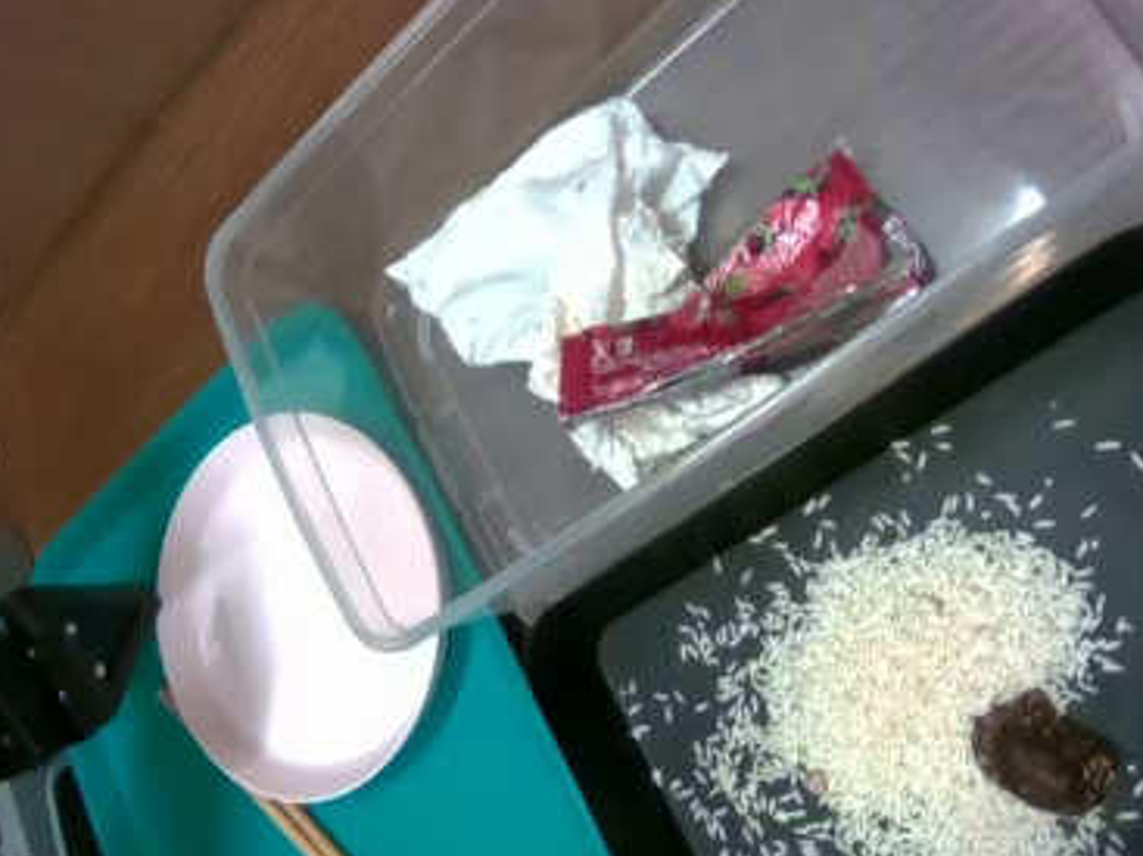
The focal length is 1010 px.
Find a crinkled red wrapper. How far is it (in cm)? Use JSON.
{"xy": [829, 253], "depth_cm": 35.1}
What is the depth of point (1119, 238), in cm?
31.1
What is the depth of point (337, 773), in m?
0.484
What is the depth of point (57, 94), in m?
0.531
